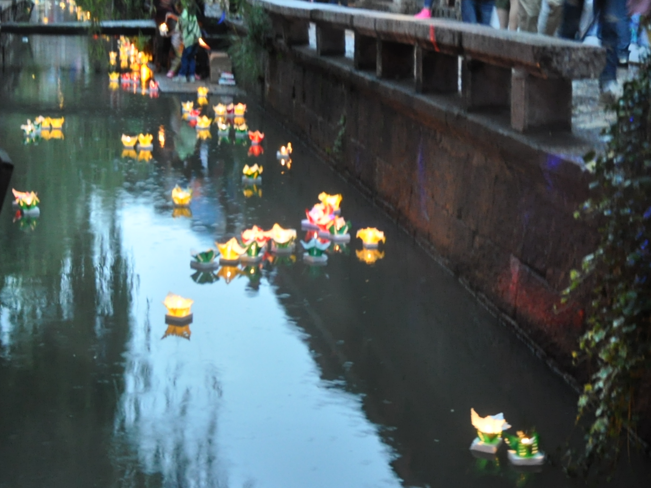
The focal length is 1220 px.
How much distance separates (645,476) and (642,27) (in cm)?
343

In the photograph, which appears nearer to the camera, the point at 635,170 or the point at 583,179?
the point at 635,170

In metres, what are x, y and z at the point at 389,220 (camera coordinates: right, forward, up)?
(0.45, 8.57, 0.16)

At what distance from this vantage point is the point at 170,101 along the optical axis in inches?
607

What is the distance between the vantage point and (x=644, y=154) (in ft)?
12.9

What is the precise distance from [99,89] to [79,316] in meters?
10.8

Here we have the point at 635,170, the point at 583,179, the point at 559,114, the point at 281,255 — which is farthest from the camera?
the point at 281,255

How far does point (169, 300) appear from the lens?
6.11 metres

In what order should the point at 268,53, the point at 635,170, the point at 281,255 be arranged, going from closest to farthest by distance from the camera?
1. the point at 635,170
2. the point at 281,255
3. the point at 268,53

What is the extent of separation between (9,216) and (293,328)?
304 cm

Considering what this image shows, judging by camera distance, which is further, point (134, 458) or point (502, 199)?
point (502, 199)

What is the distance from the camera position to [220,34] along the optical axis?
62.2ft

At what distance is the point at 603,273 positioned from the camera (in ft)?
13.7

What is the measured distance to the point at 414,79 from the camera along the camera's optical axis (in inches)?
330

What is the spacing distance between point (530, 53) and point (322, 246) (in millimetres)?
2297

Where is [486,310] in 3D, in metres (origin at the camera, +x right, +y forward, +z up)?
(0.85, 6.40, -0.35)

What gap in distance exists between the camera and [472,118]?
21.7ft

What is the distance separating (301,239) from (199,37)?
34.1ft

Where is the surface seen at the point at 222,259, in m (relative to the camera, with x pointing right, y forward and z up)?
(-0.61, 7.38, -0.09)

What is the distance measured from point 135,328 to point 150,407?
3.53ft

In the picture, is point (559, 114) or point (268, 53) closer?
point (559, 114)

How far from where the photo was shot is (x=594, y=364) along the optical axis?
4999 millimetres

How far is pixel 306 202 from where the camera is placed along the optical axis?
9405 mm
